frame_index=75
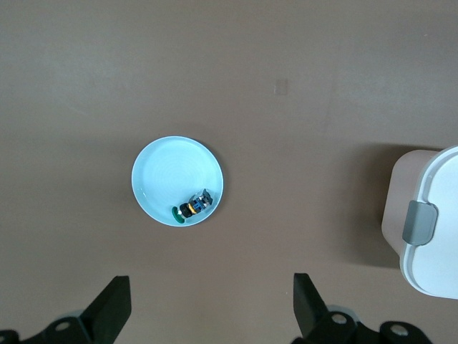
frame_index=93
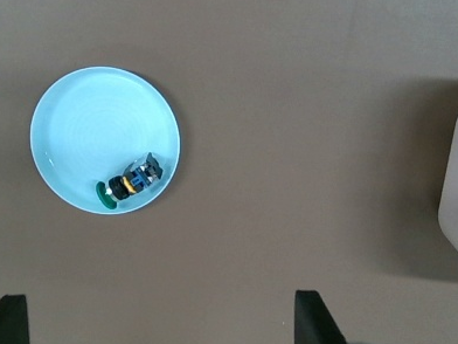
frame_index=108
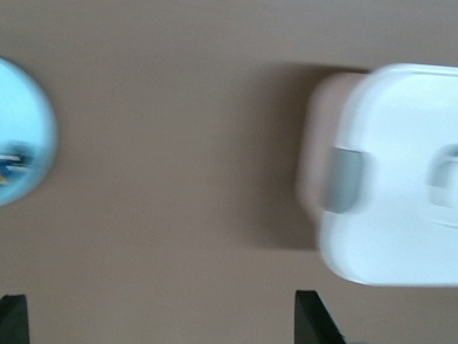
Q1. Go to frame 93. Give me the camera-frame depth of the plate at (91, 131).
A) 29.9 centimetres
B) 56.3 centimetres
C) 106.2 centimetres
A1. B

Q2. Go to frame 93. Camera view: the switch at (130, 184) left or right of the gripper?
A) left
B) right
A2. A

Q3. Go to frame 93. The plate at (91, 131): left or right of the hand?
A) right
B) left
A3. B

